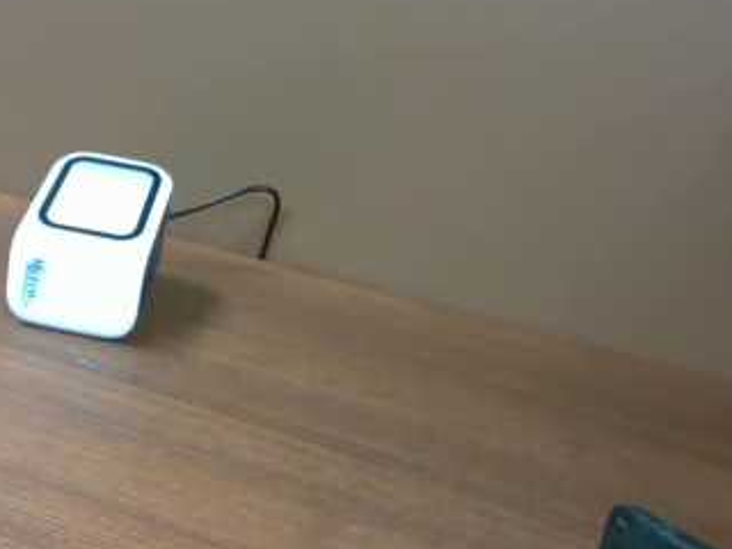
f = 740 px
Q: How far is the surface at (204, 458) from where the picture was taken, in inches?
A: 15.6
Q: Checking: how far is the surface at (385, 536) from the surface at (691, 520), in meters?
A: 0.195
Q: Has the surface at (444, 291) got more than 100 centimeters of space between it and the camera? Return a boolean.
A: False
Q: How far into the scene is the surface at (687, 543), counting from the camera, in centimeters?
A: 8.6
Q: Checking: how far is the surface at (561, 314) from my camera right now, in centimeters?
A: 64.5
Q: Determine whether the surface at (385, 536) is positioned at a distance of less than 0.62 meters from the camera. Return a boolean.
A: True
